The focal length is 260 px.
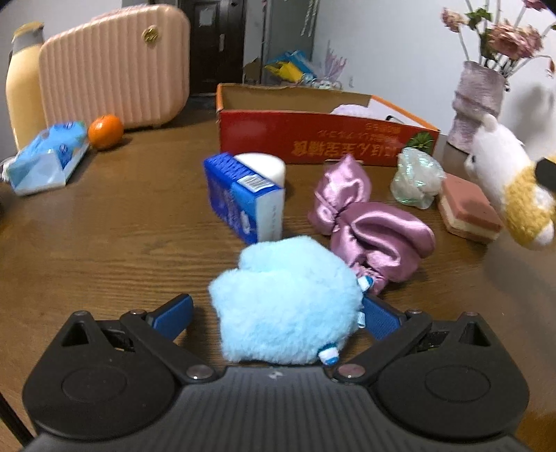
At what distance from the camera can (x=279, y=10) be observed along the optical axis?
2048mm

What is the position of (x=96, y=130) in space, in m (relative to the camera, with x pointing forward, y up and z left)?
(0.317, 0.161, 0.287)

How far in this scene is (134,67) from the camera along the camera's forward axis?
32.6cm

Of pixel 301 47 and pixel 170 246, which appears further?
pixel 301 47

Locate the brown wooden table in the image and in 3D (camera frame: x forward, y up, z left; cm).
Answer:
[104,226], at (21.0, 0.5, 16.5)

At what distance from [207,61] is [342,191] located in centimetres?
478.8

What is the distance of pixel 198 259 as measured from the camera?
0.627 ft

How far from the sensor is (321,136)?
30.1 centimetres

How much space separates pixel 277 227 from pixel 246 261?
46 mm

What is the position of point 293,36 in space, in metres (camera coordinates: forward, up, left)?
(2.282, 2.169, -0.182)

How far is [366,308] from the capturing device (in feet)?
0.415

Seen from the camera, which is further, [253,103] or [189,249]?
[253,103]

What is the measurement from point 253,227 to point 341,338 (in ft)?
0.312

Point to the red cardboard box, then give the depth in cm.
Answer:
(312, 138), 30.1 cm

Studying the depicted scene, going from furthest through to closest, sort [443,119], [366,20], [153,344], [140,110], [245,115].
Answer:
[366,20] → [443,119] → [140,110] → [245,115] → [153,344]

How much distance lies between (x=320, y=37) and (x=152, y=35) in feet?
8.433

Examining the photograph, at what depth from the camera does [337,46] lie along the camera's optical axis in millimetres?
1757

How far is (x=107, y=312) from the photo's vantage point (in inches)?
5.69

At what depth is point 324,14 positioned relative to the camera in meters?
1.908
